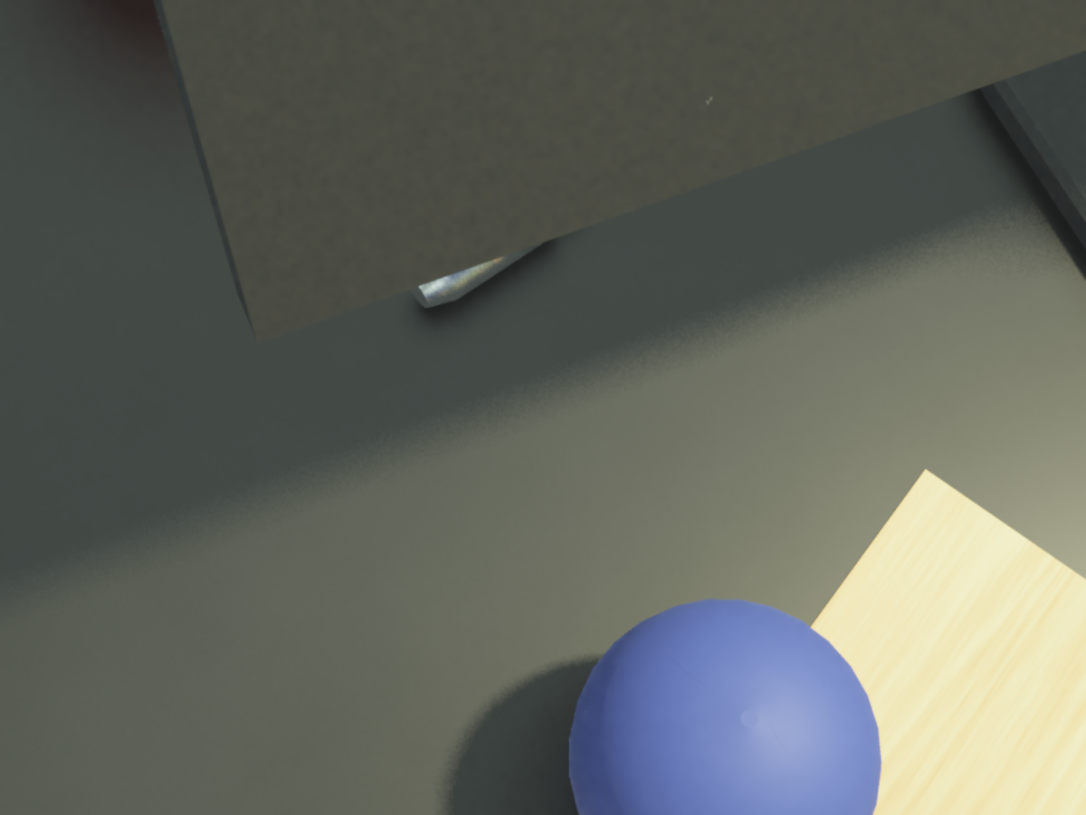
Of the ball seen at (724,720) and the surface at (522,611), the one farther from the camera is the surface at (522,611).
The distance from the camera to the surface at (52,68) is 369 millimetres.
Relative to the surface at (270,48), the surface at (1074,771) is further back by 158 millimetres.
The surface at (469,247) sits 200 millimetres from the camera.
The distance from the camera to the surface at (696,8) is 174 millimetres.
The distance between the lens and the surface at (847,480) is 332 millimetres.
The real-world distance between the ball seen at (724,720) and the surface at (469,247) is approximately 98 millimetres.
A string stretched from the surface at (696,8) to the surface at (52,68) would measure 242 millimetres.
